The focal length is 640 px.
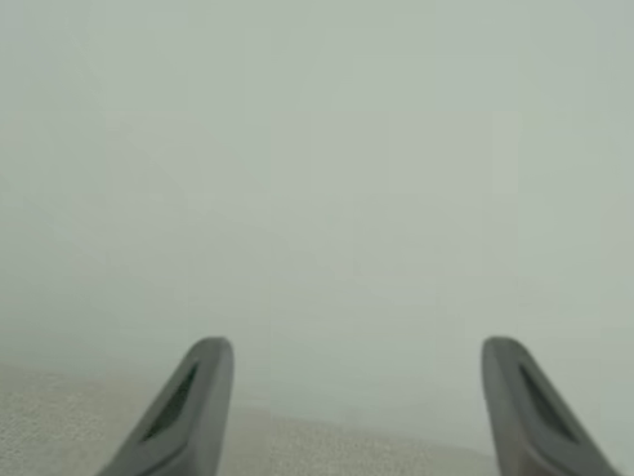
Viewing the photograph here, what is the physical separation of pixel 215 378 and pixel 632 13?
54.4 cm

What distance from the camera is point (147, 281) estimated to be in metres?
0.634

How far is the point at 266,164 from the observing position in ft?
1.941

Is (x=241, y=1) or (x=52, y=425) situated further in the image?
(x=241, y=1)

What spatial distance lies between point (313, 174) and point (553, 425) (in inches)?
20.12

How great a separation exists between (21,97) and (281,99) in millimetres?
245

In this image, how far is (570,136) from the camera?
547mm

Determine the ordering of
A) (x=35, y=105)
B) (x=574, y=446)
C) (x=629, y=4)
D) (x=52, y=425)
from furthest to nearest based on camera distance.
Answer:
(x=35, y=105), (x=629, y=4), (x=52, y=425), (x=574, y=446)

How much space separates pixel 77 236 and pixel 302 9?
30.4 centimetres

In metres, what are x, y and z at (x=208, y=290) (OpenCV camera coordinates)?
(-0.108, 0.053, 0.628)

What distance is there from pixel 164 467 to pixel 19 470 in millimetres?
310

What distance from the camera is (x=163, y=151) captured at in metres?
0.603

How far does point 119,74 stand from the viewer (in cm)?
59.3

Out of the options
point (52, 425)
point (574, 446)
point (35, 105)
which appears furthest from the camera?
point (35, 105)

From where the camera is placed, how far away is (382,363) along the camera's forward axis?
61.8 centimetres

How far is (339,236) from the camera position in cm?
59.6

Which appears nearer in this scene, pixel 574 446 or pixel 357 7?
pixel 574 446

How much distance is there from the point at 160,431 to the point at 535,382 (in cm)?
5.5

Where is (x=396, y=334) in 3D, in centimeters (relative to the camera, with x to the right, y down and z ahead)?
(7.8, 9.5, 60.9)

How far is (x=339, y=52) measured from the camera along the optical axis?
0.561 metres

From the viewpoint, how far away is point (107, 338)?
65.7 centimetres

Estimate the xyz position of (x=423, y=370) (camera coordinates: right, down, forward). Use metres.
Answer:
(0.106, 0.133, 0.614)

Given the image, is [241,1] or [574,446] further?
[241,1]
